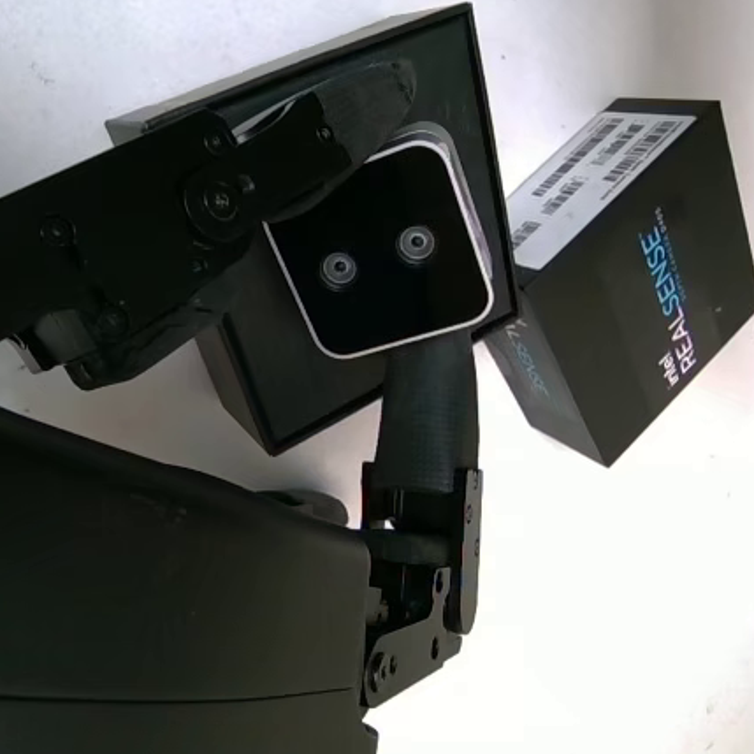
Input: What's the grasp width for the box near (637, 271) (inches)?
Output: around 4.1 inches
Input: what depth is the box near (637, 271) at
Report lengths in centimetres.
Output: around 22.3 centimetres
